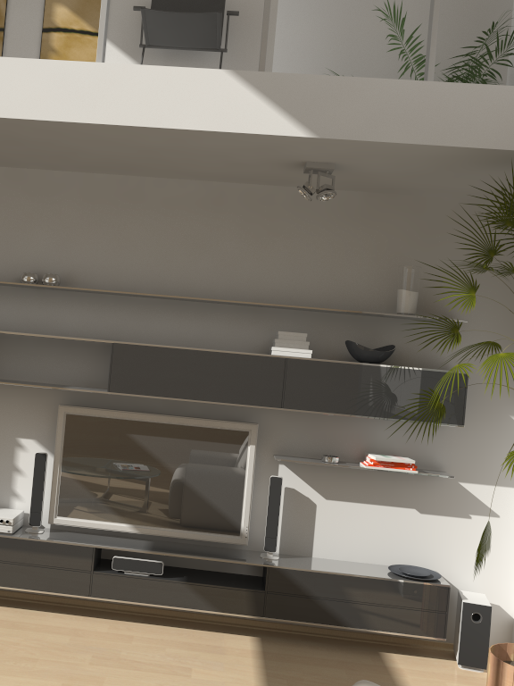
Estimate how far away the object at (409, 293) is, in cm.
468.3
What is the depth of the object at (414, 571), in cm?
459.6
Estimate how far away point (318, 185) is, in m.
4.20
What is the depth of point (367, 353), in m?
4.59
